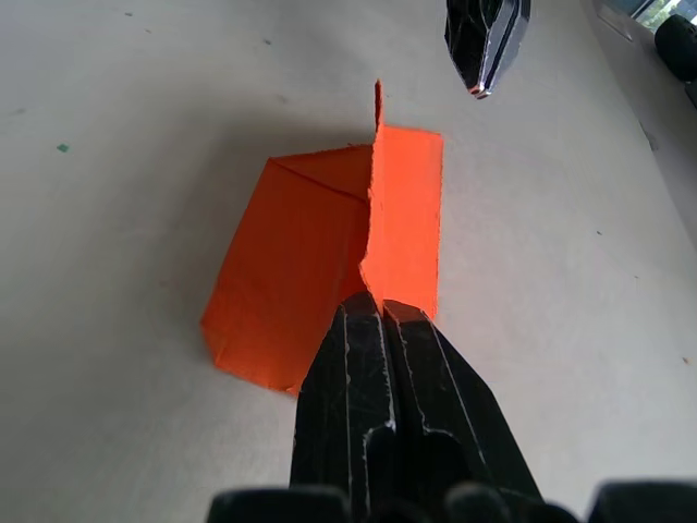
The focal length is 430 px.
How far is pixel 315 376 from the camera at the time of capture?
0.07 m

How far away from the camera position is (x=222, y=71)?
16.4 centimetres

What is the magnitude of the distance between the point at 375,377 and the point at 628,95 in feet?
1.48

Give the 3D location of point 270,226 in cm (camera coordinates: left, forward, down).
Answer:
(2.4, 13.3, -1.0)

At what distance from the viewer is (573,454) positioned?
141 mm

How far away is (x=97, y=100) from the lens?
0.13 metres

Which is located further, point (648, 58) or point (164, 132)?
point (648, 58)

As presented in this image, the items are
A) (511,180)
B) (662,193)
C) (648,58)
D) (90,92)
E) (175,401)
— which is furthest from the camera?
(648,58)

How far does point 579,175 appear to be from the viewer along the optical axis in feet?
0.84

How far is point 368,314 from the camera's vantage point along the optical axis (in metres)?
0.09

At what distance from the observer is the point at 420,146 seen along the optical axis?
0.18 meters

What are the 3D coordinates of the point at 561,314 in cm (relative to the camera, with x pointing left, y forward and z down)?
(-8.9, 17.9, 2.3)

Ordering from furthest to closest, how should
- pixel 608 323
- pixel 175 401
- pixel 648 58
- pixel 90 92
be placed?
1. pixel 648 58
2. pixel 608 323
3. pixel 90 92
4. pixel 175 401

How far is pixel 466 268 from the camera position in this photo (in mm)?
167

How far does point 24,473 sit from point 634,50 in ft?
2.12

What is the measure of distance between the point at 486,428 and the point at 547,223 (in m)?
0.18

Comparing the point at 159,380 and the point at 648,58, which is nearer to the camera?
the point at 159,380

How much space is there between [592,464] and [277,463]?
0.359ft

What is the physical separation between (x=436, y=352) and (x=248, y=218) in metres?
0.08

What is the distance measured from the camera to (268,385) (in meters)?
0.11

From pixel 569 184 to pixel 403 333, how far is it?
0.21 metres

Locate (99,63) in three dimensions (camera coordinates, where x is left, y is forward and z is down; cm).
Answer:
(8.2, 13.8, -6.4)
